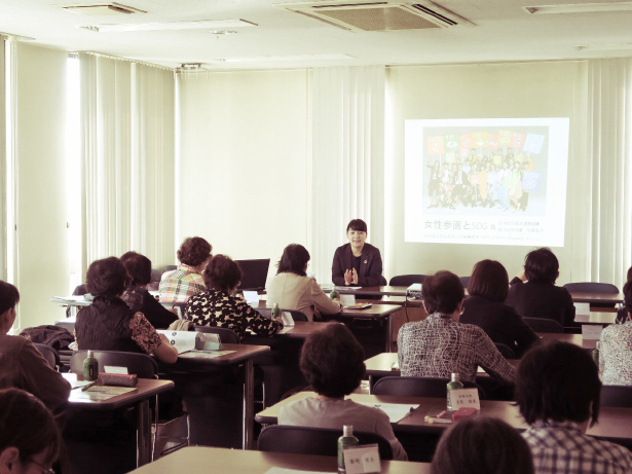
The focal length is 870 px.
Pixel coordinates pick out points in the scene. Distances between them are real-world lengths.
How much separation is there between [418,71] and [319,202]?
6.57 ft

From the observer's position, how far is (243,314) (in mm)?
5978

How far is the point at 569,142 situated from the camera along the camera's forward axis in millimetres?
10041

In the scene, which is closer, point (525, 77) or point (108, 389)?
point (108, 389)

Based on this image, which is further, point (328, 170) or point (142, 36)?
point (328, 170)

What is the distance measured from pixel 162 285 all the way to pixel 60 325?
35.9 inches

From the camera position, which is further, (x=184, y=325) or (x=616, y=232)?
(x=616, y=232)

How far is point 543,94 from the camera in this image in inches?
397

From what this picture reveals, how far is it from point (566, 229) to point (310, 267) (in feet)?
10.4

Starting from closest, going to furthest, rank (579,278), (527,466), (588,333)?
1. (527,466)
2. (588,333)
3. (579,278)

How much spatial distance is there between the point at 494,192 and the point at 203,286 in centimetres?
452

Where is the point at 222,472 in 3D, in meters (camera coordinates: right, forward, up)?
(-0.31, 2.89, -0.78)

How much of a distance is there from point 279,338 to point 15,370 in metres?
2.82

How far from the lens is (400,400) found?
3.91 meters

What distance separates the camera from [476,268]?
5018 millimetres

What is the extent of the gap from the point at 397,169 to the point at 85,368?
268 inches

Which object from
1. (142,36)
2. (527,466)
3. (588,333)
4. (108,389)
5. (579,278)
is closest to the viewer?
(527,466)

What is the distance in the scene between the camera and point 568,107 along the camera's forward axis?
10.0m

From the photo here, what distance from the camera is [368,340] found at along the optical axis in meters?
7.62

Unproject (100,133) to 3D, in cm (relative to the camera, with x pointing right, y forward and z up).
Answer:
(-241, 972, 116)

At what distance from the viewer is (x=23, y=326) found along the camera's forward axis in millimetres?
8843

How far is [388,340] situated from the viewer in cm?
762

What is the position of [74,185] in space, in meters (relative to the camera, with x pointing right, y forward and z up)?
(-2.67, 9.60, 0.57)
